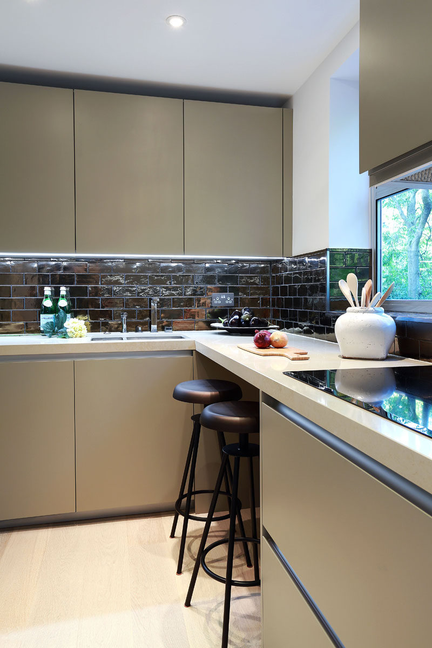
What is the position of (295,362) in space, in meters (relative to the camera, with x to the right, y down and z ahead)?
(0.28, 0.13, 1.61)

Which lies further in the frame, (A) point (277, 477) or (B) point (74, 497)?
(B) point (74, 497)

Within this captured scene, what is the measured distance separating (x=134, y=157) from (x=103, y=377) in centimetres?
130

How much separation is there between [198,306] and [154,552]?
1.58 m

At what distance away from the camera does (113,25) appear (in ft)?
7.06

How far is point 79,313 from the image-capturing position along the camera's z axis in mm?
2975

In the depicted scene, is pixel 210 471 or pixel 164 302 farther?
pixel 164 302

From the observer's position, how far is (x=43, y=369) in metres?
2.36

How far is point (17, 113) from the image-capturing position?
2.56 meters

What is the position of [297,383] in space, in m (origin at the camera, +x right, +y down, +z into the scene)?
(0.21, 0.15, 1.18)

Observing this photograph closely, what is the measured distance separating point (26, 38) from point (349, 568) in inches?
103

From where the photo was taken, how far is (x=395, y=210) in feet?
7.36

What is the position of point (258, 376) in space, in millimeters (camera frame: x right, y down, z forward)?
(128, 156, 1369)

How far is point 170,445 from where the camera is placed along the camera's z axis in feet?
8.21

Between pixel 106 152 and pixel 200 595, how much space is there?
232 cm

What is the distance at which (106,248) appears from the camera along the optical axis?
2703mm

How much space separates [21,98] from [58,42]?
1.39ft

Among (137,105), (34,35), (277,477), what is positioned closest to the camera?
(277,477)

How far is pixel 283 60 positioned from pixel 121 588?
2660 millimetres

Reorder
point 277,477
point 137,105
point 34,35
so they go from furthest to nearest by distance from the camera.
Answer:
1. point 137,105
2. point 34,35
3. point 277,477

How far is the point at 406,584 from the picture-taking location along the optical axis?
68 cm

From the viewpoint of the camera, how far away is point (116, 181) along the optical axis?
2.70m

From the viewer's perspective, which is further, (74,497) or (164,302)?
(164,302)
